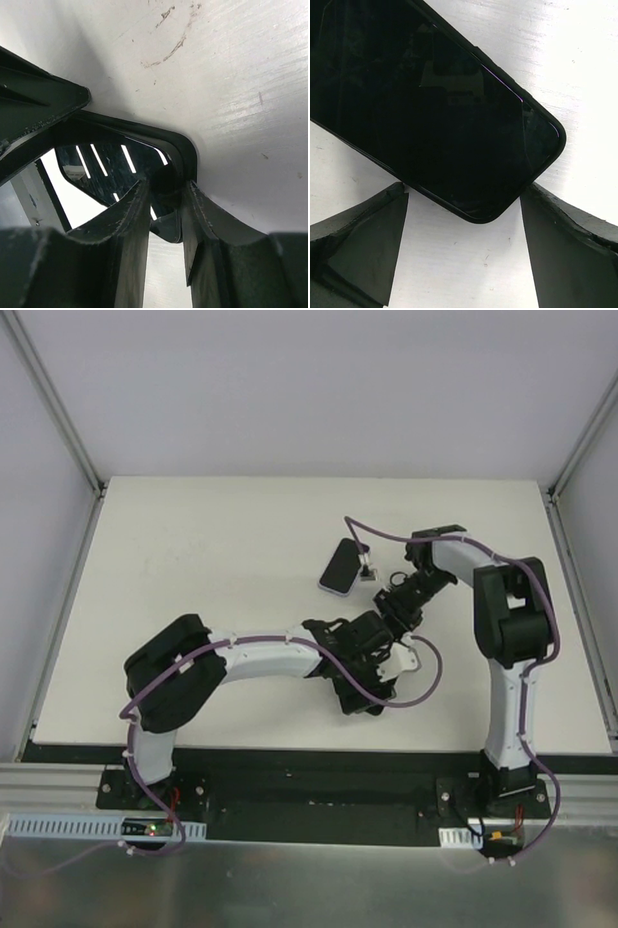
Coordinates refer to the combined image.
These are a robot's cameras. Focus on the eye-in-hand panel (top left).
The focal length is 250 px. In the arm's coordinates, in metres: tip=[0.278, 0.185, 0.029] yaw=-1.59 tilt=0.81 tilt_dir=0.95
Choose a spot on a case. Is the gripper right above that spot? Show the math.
Case: at (179, 148)
Spot straight below the gripper: (164, 185)
Error right in the picture ~ 0.009 m
Error up in the picture ~ 0.027 m
Picture right, in the arm's axes = (cos(yaw), sin(yaw)) = (cos(-1.59), sin(-1.59)) = (-0.019, -1.000)
Picture up, in the arm's axes = (-sin(yaw), cos(yaw)) = (1.000, -0.019)
Move = error right * picture right + error up * picture up = 0.009 * (-0.019, -1.000) + 0.027 * (1.000, -0.019) = (0.027, -0.010) m
New position = tip + move = (0.278, 0.185) + (0.027, -0.010) = (0.305, 0.175) m
Length of the move = sqrt(0.027**2 + (-0.010)**2) = 0.029 m
Lined up (within 0.02 m)? 0.029 >= 0.02, so no
